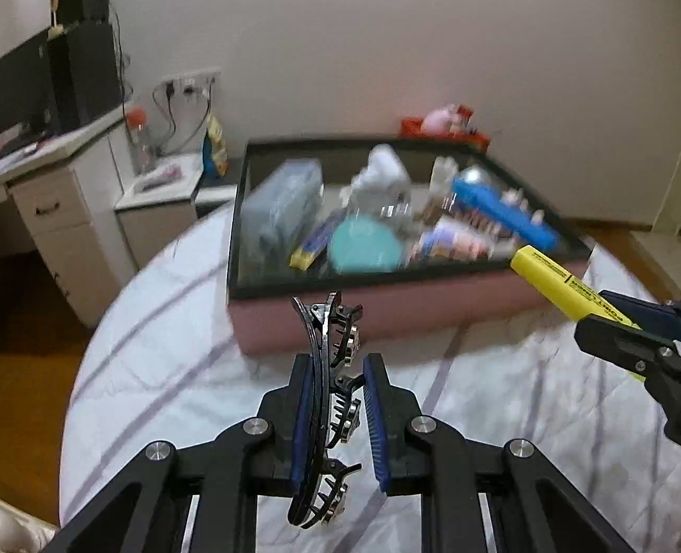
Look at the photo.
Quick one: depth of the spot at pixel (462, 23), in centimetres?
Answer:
Looks like 98 cm.
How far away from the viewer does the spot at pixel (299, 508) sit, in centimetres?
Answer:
Estimated at 9 cm.
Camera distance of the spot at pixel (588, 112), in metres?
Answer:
1.27 m.
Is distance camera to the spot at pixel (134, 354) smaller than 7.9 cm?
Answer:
No.
